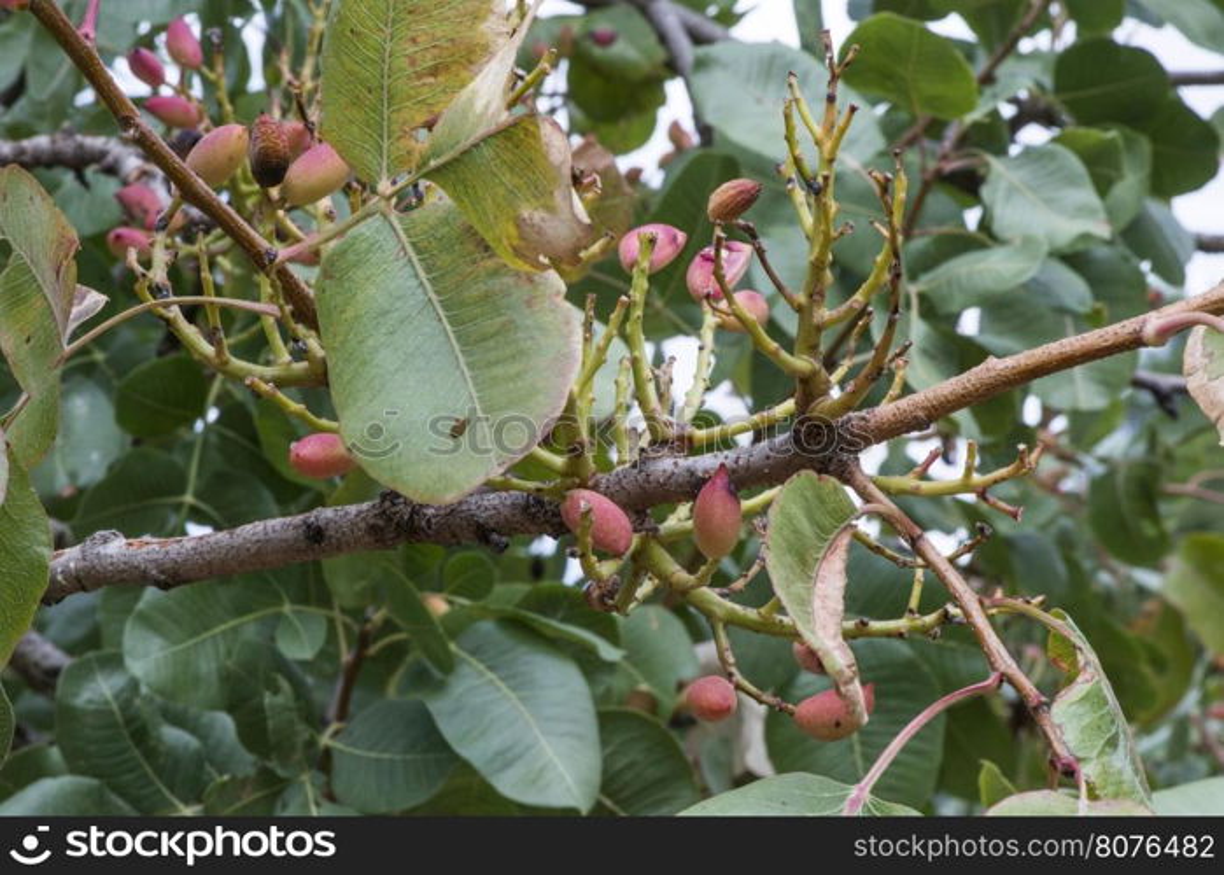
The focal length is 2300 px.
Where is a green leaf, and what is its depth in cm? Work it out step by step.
Pixel: (440, 352)
Endpoints: (384, 216), (485, 478)
Span in pixels = sqrt((485 - 384)**2 + (478 - 216)**2) = 281 px
Real span ~ 5.8 cm
Depth = focal length * real span / span in pixels = 2300 * 5.8 / 281 = 47.5 cm
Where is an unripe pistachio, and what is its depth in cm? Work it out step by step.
Pixel: (717, 515)
Endpoints: (715, 557), (720, 466)
Span in pixels = sqrt((720 - 715)**2 + (557 - 466)**2) = 91 px
Real span ~ 2.0 cm
Depth = focal length * real span / span in pixels = 2300 * 2.0 / 91 = 50.5 cm
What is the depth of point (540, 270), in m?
0.481
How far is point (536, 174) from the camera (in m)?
0.475
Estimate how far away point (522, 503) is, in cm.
53.3
